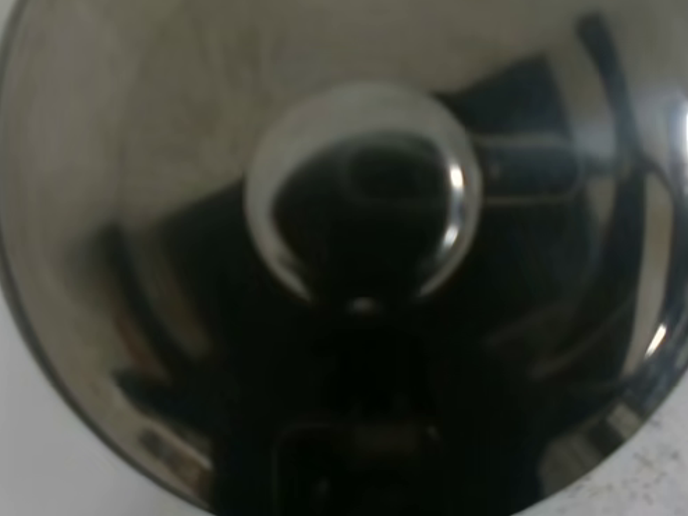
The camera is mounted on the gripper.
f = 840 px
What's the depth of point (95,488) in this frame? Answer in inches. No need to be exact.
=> 7 inches.
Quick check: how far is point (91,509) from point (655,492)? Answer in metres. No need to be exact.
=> 0.12 metres.
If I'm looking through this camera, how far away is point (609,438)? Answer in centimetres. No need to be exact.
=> 17 centimetres.
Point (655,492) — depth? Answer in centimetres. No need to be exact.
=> 18 centimetres.
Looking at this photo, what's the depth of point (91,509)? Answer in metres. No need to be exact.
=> 0.19 metres.
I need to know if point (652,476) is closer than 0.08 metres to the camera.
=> No.
